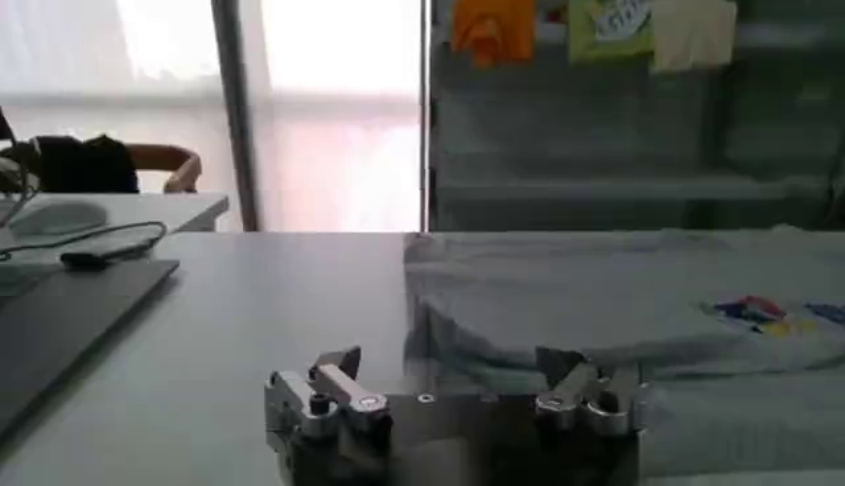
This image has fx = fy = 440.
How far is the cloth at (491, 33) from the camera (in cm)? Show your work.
Actual size ≈ 17.9 cm
Opposite edges: (453, 33), (534, 33)
Size in pixels = 534 − 453 = 81 px
Distance = focal length × actual size ÷ size in pixels = 440 × 17.9 ÷ 81 = 97.2 cm
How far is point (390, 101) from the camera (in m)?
1.559
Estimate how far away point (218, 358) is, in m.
0.306
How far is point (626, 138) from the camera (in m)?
1.416
